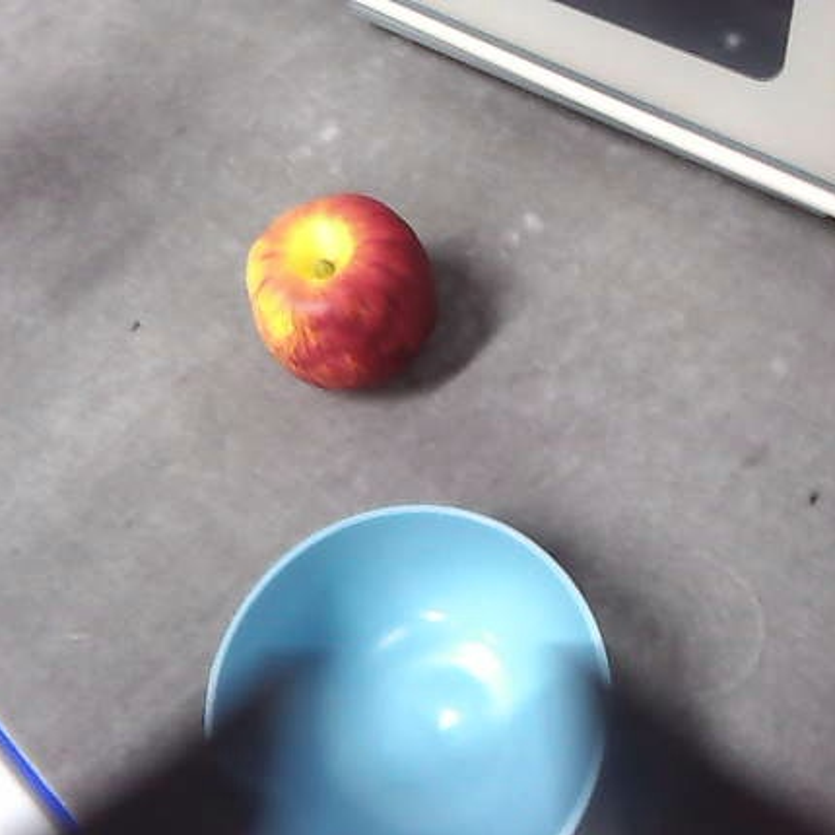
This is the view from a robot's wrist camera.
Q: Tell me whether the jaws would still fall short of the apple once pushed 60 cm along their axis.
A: No
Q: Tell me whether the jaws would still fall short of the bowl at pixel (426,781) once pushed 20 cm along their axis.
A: No
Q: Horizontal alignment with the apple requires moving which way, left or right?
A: Left
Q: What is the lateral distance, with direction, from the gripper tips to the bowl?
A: 0.3 cm to the left
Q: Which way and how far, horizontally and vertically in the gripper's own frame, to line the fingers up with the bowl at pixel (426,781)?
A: 0.3 cm to the left; 12.6 cm down
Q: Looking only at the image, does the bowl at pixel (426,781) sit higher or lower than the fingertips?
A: Lower
